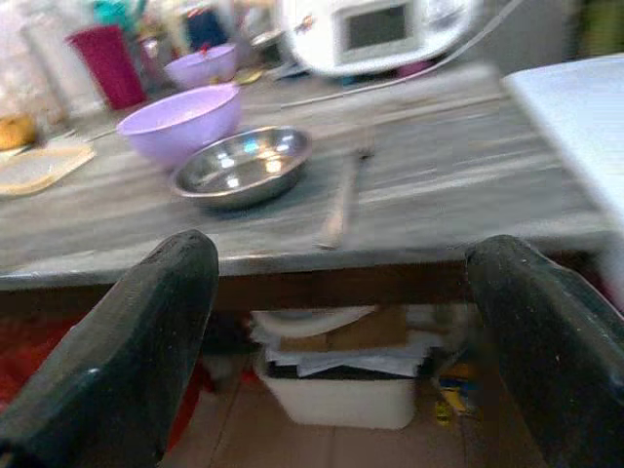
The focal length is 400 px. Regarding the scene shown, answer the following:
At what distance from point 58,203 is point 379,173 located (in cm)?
38.2

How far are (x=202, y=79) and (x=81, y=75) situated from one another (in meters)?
0.40

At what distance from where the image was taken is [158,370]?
0.217 feet

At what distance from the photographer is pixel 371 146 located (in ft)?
1.27

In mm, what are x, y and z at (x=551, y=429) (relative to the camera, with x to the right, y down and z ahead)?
(42, 35, 68)

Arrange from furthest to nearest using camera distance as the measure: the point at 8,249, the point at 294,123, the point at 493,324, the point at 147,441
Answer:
1. the point at 294,123
2. the point at 8,249
3. the point at 493,324
4. the point at 147,441

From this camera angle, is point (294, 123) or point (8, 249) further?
point (294, 123)

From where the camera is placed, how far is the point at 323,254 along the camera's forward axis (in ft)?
0.86

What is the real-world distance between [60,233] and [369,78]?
435 millimetres

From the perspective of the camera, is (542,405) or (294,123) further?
(294,123)

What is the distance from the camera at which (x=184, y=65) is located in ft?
2.50

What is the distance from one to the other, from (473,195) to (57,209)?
0.44 metres

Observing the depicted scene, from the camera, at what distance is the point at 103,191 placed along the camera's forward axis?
46.0cm

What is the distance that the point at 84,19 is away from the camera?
33.43 inches

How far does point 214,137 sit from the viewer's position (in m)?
0.41

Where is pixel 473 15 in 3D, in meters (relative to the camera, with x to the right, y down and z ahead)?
(0.205, -0.271, 0.500)

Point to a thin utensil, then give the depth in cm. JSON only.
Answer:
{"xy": [341, 200], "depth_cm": 31.1}

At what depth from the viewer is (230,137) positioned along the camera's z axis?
39.2cm
